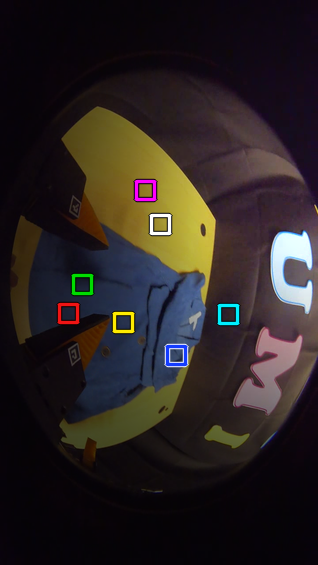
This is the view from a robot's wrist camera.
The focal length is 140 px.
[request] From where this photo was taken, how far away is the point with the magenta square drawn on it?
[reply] 28.2 cm.
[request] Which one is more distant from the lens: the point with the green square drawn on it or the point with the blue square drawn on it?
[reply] The point with the blue square drawn on it.
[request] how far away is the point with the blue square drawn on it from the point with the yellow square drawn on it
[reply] 25.2 cm.
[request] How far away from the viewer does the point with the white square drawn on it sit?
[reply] 32.9 cm.
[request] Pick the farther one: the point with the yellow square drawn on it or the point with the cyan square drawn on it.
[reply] The point with the cyan square drawn on it.
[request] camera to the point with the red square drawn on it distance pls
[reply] 18.9 cm.
